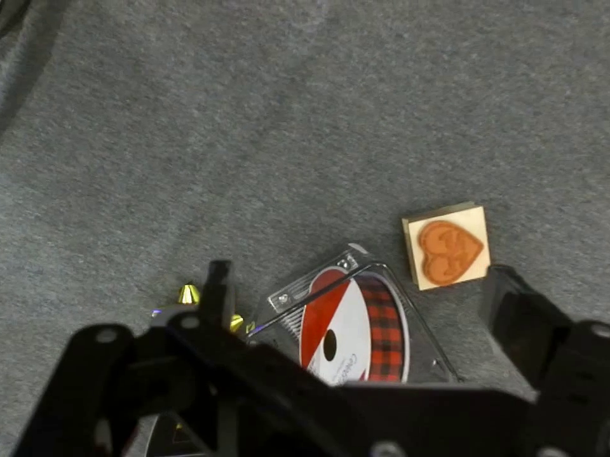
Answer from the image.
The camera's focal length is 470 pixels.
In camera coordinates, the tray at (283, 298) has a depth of 35.8 cm.
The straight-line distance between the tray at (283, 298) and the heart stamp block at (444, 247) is 12.4 cm.
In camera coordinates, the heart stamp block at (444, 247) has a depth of 32.9 cm.
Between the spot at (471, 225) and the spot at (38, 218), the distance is 31.0 cm.
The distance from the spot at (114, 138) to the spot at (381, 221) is 19.9 cm.
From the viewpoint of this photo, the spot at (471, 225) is 33.1 cm away.
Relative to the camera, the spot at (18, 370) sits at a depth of 36.5 cm.
